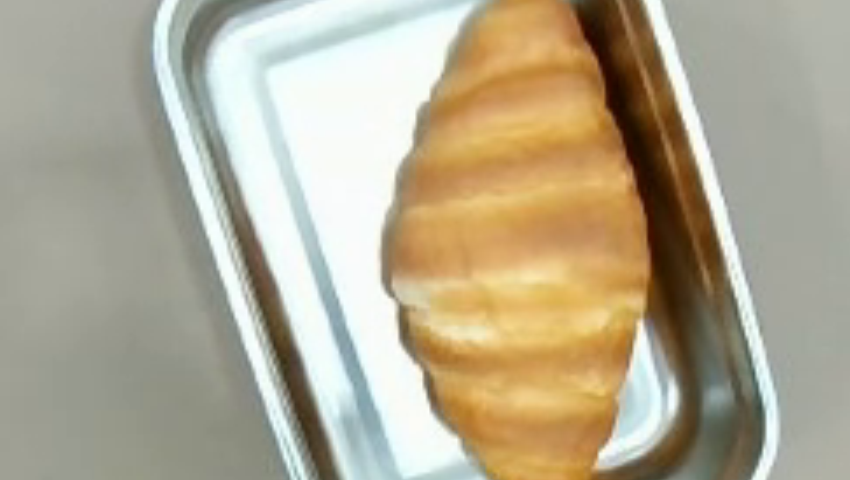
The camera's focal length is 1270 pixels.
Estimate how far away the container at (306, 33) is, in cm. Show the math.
Real size ~ 13.3 cm
Edge pixels: (236, 318), (707, 160)
Size in pixels = sqrt((707 - 236)**2 + (318 - 160)**2) = 497 px
Distance from the camera = focal length * real size / size in pixels = 1270 * 13.3 / 497 = 34.0 cm
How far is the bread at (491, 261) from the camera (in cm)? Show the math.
Real size ~ 6.8 cm
Edge pixels: (393, 291), (641, 216)
Size in pixels = sqrt((641 - 393)**2 + (291 - 216)**2) = 259 px
Distance from the camera = focal length * real size / size in pixels = 1270 * 6.8 / 259 = 33.3 cm
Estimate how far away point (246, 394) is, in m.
0.369
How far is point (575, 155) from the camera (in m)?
0.320
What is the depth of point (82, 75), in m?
0.357
